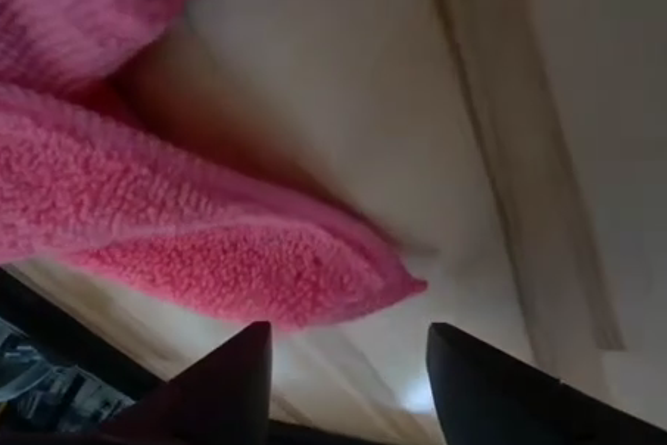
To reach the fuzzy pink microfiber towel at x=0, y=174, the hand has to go left.
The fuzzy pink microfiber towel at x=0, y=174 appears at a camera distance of 4.0 in.
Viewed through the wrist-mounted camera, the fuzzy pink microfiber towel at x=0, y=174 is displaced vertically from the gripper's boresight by 1.5 in up.
